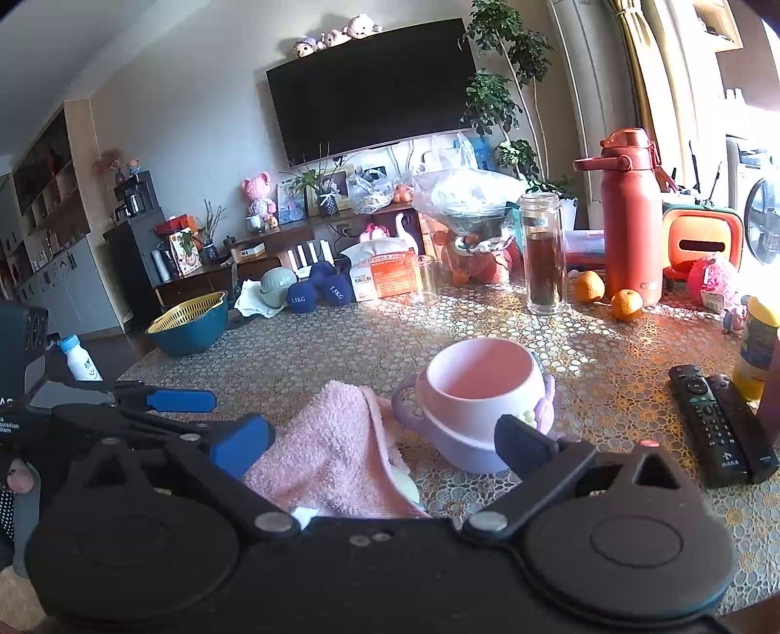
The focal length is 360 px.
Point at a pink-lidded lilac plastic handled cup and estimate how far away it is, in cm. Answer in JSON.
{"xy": [482, 404], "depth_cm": 23.0}
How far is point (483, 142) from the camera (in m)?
1.71
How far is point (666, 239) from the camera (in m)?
0.44
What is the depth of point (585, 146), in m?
1.41
